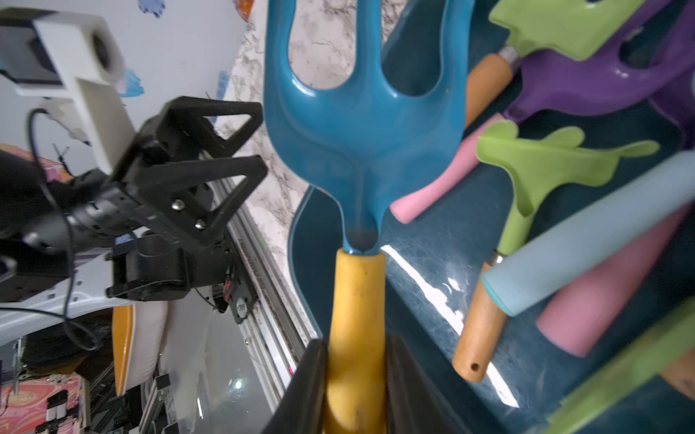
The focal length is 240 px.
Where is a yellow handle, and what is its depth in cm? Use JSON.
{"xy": [356, 371], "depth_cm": 7.6}
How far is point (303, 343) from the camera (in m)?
0.33
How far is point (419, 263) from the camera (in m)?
0.22
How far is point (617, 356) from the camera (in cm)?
13.3
